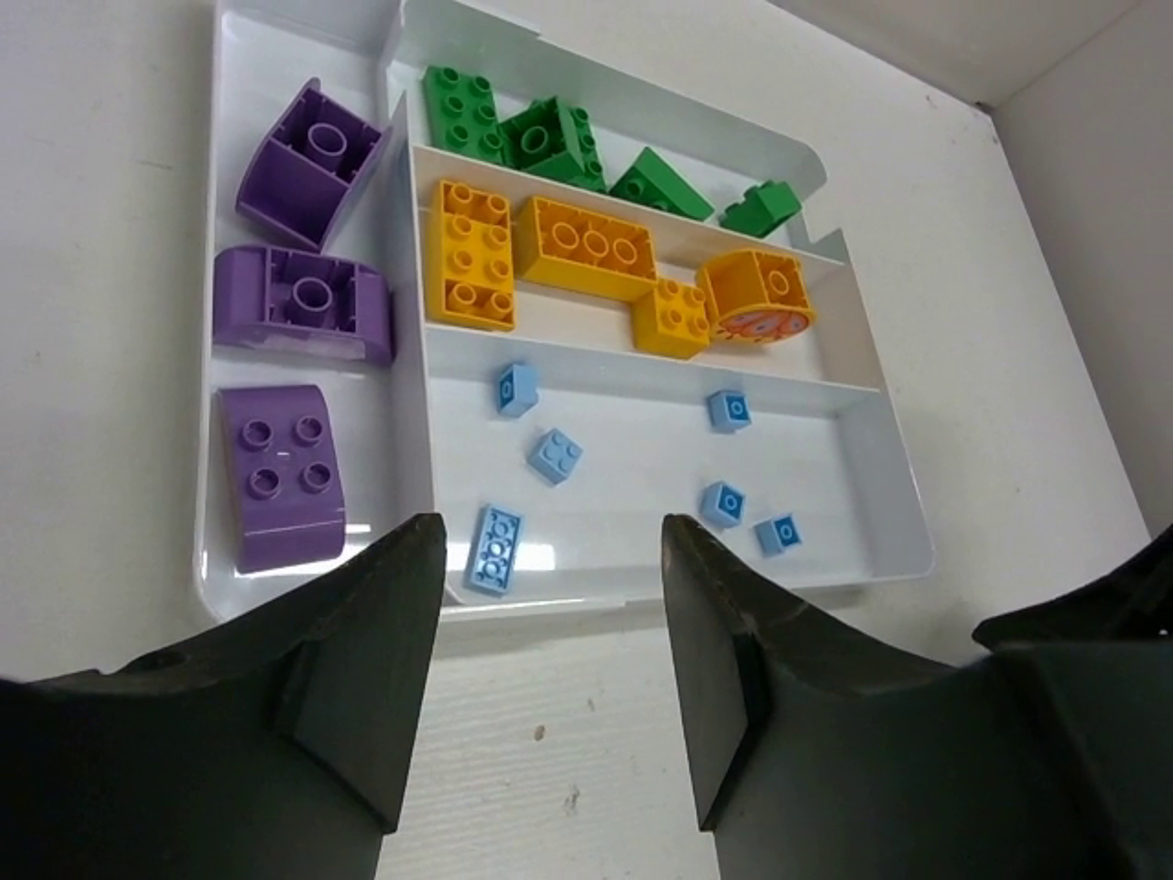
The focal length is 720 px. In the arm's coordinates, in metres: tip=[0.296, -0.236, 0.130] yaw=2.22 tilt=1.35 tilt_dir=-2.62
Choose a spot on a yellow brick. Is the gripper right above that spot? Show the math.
Yellow brick: pixel (572, 248)
Going straight down, the gripper lands at: (395, 627)
Gap right in the image ≈ 0.051 m
Gap up in the image ≈ 0.163 m
Image right, in the arm's axes = (cos(yaw), sin(yaw)) = (cos(2.22), sin(2.22)) = (-0.605, 0.797)
Image up, in the arm's axes = (-sin(yaw), cos(yaw)) = (-0.797, -0.605)
Move = gap right * image right + gap up * image up = 0.051 * (-0.605, 0.797) + 0.163 * (-0.797, -0.605) = (-0.161, -0.058) m
Goal = tip + move = (0.296, -0.236) + (-0.161, -0.058) = (0.135, -0.294) m
Distance to move = sqrt((-0.161)^2 + (-0.058)^2) = 0.171 m
Lined up (within 0.02 m)? 0.171 >= 0.02, so no
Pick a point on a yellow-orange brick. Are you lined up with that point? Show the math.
Yellow-orange brick: pixel (669, 325)
Going straight down, the gripper lands at: (395, 627)
Gap right in the image ≈ 0.104 m
Gap up in the image ≈ 0.142 m
Image right, in the arm's axes = (cos(yaw), sin(yaw)) = (cos(2.22), sin(2.22)) = (-0.605, 0.797)
Image up, in the arm's axes = (-sin(yaw), cos(yaw)) = (-0.797, -0.605)
Move = gap right * image right + gap up * image up = 0.104 * (-0.605, 0.797) + 0.142 * (-0.797, -0.605) = (-0.176, -0.003) m
Goal = tip + move = (0.296, -0.236) + (-0.176, -0.003) = (0.120, -0.239) m
Distance to move = sqrt((-0.176)^2 + (-0.003)^2) = 0.176 m
Lined up (within 0.02 m)? 0.176 >= 0.02, so no
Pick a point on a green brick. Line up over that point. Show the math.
Green brick: pixel (462, 109)
Going straight down, the gripper lands at: (395, 627)
Gap right in the image ≈ -0.002 m
Gap up in the image ≈ 0.224 m
Image right, in the arm's axes = (cos(yaw), sin(yaw)) = (cos(2.22), sin(2.22)) = (-0.605, 0.797)
Image up, in the arm's axes = (-sin(yaw), cos(yaw)) = (-0.797, -0.605)
Move = gap right * image right + gap up * image up = -0.002 * (-0.605, 0.797) + 0.224 * (-0.797, -0.605) = (-0.177, -0.137) m
Goal = tip + move = (0.296, -0.236) + (-0.177, -0.137) = (0.119, -0.373) m
Distance to move = sqrt((-0.177)^2 + (-0.137)^2) = 0.224 m
Lined up before the move (within 0.02 m)? 0.224 >= 0.02, so no
